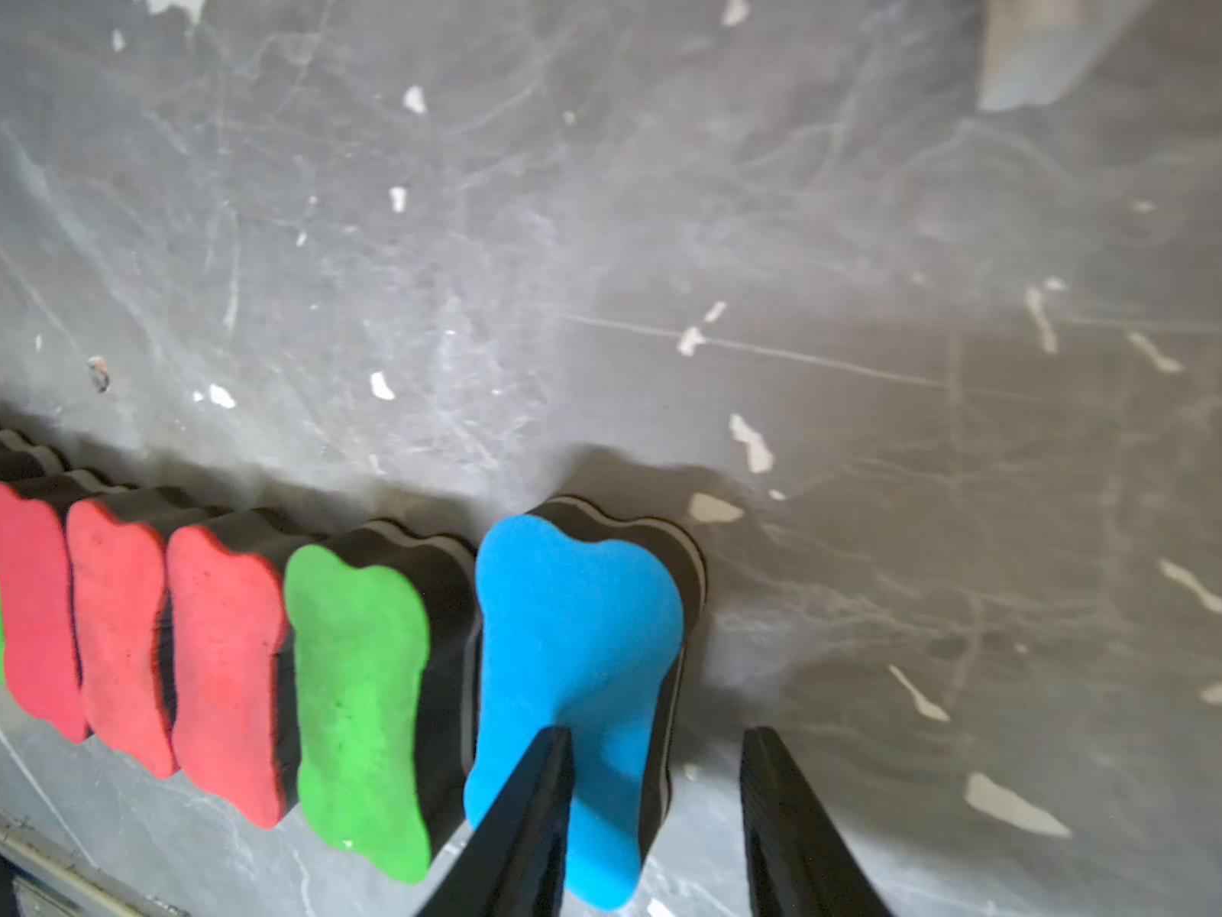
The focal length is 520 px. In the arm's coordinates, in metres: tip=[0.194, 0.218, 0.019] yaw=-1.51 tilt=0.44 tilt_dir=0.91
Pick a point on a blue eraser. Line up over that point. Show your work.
Blue eraser: at (573, 618)
Going straight down, the gripper lands at: (651, 755)
Gap right in the picture ≈ -0.013 m
Gap up in the picture ≈ 0.026 m
Picture right, in the arm's axes = (cos(yaw), sin(yaw)) = (cos(-1.51), sin(-1.51)) = (0.061, -0.998)
Picture up, in the arm's axes = (-sin(yaw), cos(yaw)) = (0.998, 0.061)
Move = gap right × picture right + gap up × picture up = -0.013 × (0.061, -0.998) + 0.026 × (0.998, 0.061) = (0.025, 0.015) m
Goal = tip + move = (0.194, 0.218) + (0.025, 0.015) = (0.219, 0.233) m
Length of the move = √(0.025² + 0.015²) = 0.029 m
Lined up before the move (within 0.02 m)? 0.029 ≥ 0.02, so no
